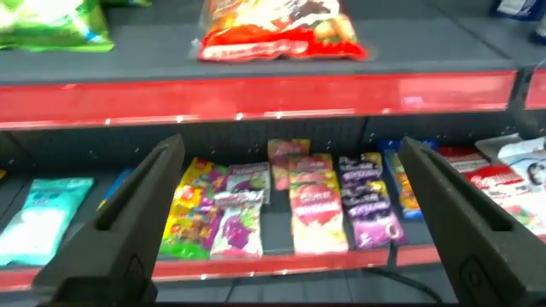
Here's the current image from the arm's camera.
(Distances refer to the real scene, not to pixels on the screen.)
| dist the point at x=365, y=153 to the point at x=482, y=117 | 322 mm |
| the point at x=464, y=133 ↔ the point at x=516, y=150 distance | 119 mm |
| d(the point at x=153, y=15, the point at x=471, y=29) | 427 mm |
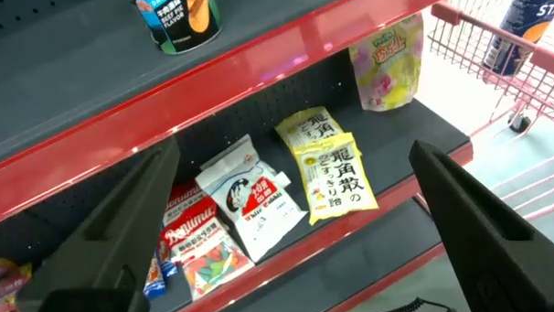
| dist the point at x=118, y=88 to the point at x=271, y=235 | 403 mm |
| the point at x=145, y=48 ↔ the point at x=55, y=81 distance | 94 mm |
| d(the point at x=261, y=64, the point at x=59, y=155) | 179 mm |
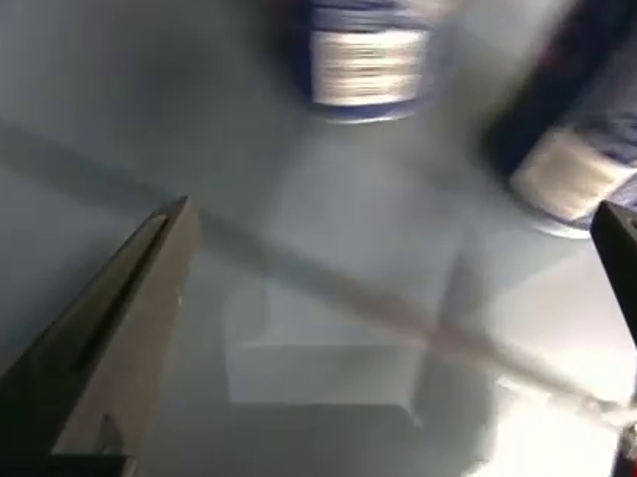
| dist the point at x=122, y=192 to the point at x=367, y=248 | 94 mm |
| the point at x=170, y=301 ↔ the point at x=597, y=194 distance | 133 mm |
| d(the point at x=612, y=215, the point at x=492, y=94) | 107 mm |
